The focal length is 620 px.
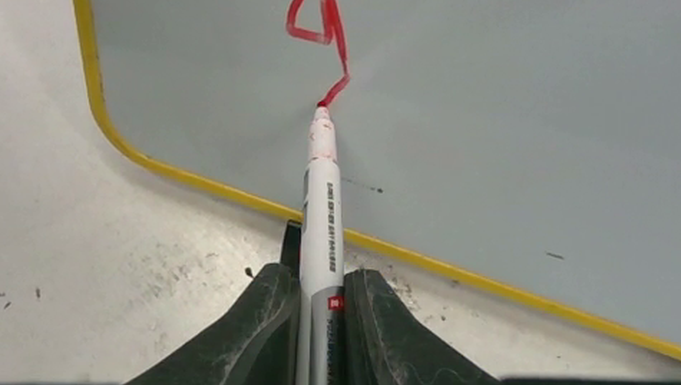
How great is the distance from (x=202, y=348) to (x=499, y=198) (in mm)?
129

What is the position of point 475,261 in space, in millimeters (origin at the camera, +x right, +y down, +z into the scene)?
(47, 24, 220)

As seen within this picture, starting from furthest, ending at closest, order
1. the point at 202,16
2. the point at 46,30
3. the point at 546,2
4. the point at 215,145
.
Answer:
the point at 46,30
the point at 215,145
the point at 202,16
the point at 546,2

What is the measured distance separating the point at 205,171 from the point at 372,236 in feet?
0.219

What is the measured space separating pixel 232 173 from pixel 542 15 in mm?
122

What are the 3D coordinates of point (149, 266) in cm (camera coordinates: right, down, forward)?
(-7.5, 2.9, 24.2)

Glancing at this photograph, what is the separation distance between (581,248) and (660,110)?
56 mm

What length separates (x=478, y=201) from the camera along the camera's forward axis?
200 millimetres

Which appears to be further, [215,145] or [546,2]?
[215,145]

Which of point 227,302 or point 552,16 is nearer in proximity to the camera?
point 552,16

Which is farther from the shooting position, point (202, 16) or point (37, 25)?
point (37, 25)

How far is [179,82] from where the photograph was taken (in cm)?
20.7

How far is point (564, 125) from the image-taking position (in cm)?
17.3

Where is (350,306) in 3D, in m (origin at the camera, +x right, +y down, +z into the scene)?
(0.002, 0.023, 0.122)

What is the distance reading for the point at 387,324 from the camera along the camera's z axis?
101 mm

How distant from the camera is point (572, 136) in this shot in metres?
0.174

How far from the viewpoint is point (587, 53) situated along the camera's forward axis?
0.157m

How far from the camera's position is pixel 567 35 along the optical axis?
0.155m

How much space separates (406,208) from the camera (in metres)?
0.213

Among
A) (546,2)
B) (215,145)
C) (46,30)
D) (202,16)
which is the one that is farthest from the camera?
(46,30)

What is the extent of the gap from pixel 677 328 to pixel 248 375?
184 mm

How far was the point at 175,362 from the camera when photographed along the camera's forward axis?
0.279 ft

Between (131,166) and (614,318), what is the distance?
19.6cm
